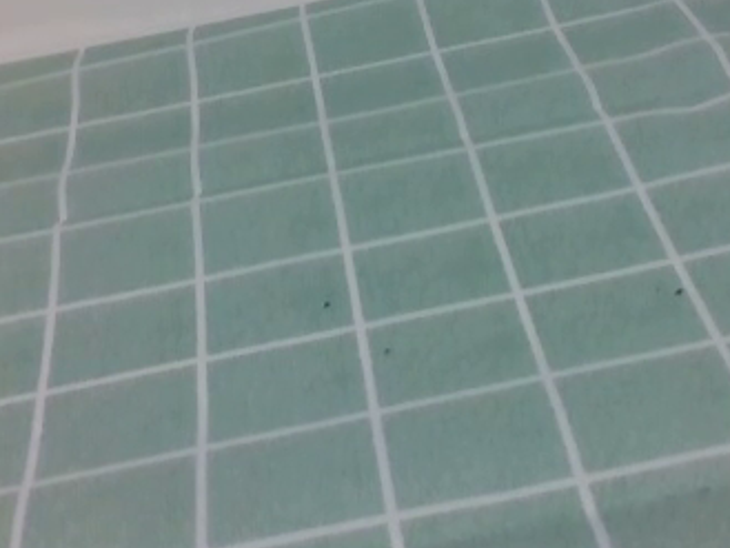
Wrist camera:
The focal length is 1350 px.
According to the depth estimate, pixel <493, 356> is 14 inches from the camera.
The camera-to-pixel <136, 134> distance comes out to 19 inches.
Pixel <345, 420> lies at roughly 14 inches from the camera.
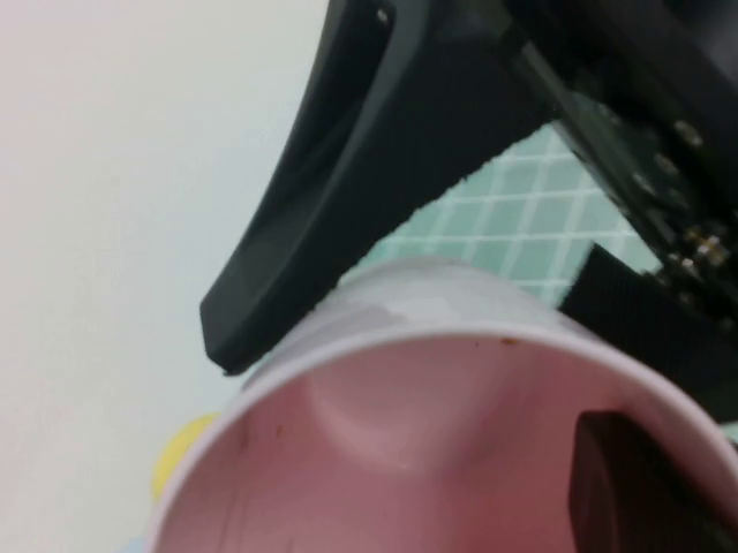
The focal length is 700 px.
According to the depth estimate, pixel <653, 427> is 4 inches from the camera.
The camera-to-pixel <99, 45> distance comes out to 18 inches.
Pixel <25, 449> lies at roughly 17 inches from the camera.
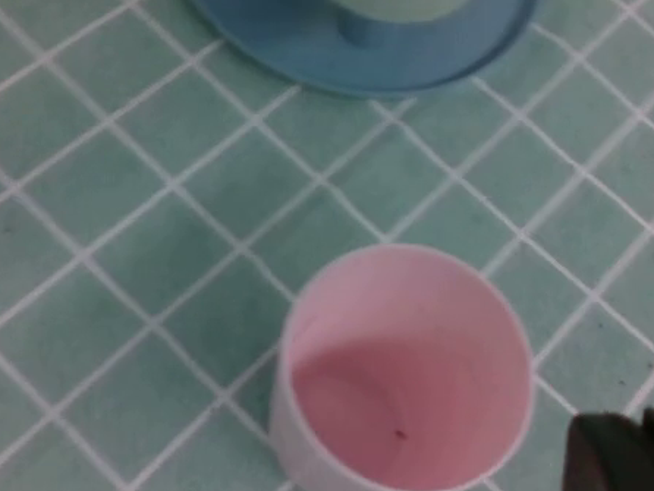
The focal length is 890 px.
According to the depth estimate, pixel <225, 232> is 14 inches from the camera.
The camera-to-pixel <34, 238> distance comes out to 13 inches.
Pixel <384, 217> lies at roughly 15 inches from the camera.
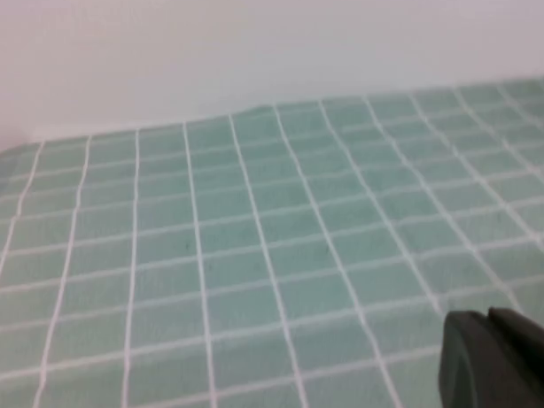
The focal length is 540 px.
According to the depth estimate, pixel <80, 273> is 14 inches from the camera.
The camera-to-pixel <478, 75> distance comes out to 22 inches.
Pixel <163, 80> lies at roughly 20 inches from the camera.
